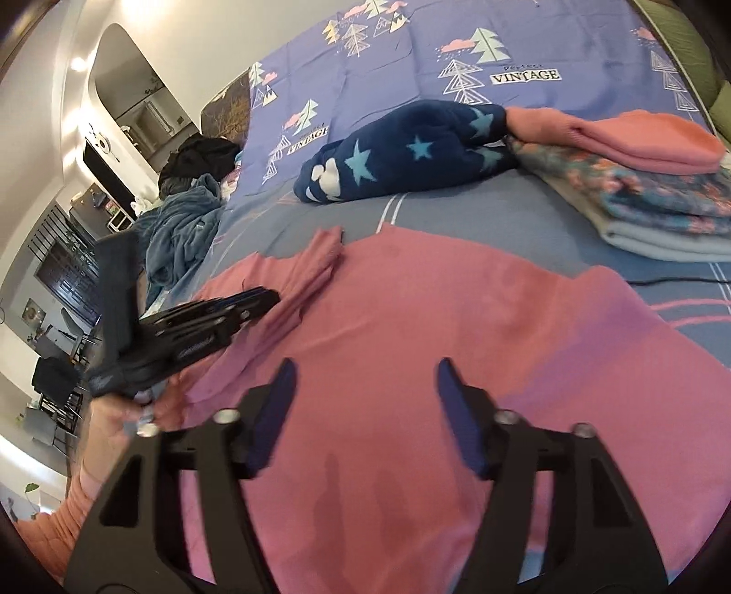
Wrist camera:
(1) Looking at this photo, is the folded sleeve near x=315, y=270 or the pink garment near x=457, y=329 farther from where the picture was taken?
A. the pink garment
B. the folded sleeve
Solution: B. the folded sleeve
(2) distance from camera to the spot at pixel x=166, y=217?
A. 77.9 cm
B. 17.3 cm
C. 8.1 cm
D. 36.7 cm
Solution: A. 77.9 cm
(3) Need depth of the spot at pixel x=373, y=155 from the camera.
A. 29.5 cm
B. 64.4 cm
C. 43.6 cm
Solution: A. 29.5 cm
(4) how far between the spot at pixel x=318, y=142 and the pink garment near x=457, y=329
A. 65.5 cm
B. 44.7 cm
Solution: A. 65.5 cm
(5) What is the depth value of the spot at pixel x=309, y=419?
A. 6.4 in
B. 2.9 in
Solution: A. 6.4 in
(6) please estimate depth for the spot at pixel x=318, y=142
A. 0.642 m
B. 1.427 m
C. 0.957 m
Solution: A. 0.642 m
